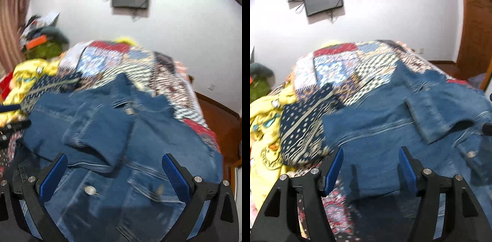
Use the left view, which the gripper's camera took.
The spot at column 47, row 186 — depth, in cm? Digits only. 5.9
The blue denim jacket at column 154, row 141 — depth, in cm? Digits only. 24.6
The spot at column 210, row 126 — depth, in cm? Digits only. 102.5
The spot at column 197, row 44 — depth, in cm? Digits only. 86.7
The spot at column 35, row 58 — depth, in cm? Digits only. 105.0
The spot at column 53, row 208 — depth, in cm? Digits only. 11.5
Which is the more distant of the spot at column 126, row 166 and the spot at column 122, row 187? spot at column 126, row 166
need distance the spot at column 126, row 166 to the spot at column 53, row 208
Give it in cm. Digits only. 15.2
